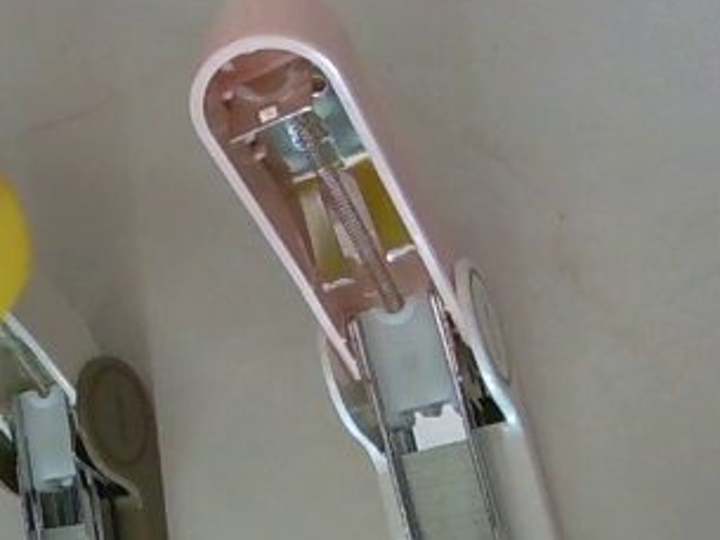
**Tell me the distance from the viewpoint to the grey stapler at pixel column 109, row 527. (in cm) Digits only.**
17.7

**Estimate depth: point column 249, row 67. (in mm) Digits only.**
125

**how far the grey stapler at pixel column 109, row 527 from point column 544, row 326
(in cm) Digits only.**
9.2

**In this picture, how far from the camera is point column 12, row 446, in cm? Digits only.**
18.0

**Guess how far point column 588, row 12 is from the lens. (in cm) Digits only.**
18.4

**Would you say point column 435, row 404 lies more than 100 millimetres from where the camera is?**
yes

